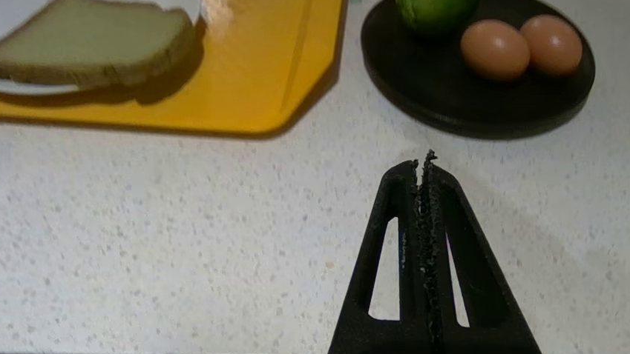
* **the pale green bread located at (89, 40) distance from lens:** 39.5cm
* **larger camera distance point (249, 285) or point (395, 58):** Point (395, 58)
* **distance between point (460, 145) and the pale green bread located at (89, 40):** 29.8cm
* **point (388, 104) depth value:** 38.8cm
